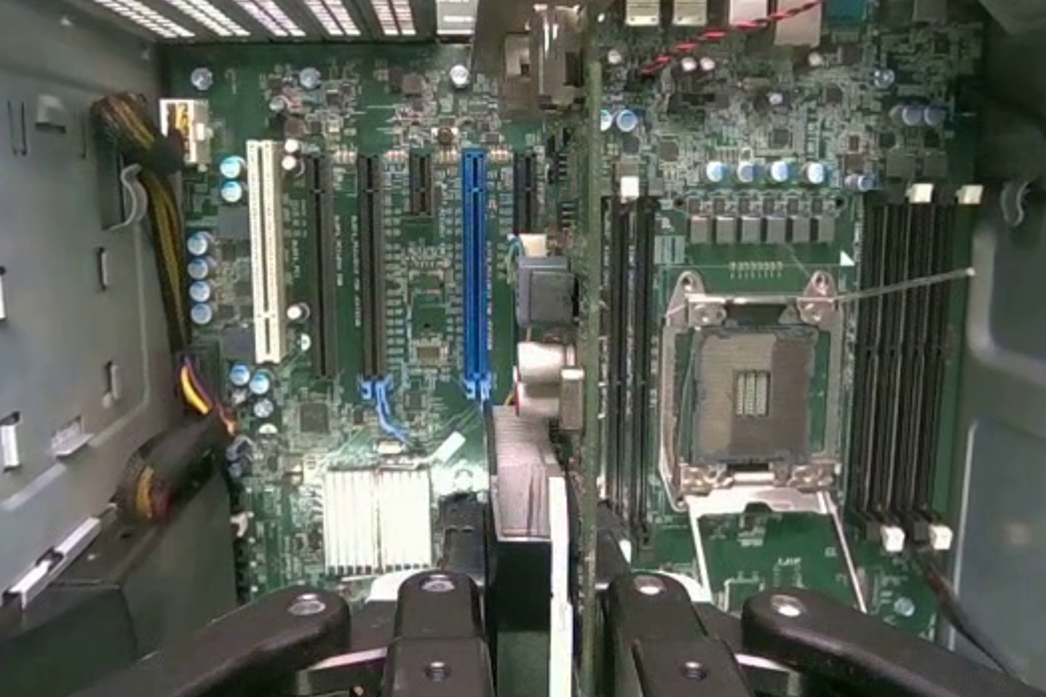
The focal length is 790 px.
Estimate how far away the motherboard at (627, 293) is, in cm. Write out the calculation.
Real span ≈ 31.8 cm
Endpoints: (188, 269), (959, 312)
Span in pixels = √((959 - 188)² + (312 - 269)²) = 772 px
Distance from the camera = focal length · real span / span in pixels = 790 · 31.8 / 772 = 32.5 cm
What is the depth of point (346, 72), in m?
0.307
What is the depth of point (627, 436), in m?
0.329
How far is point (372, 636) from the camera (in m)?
0.107
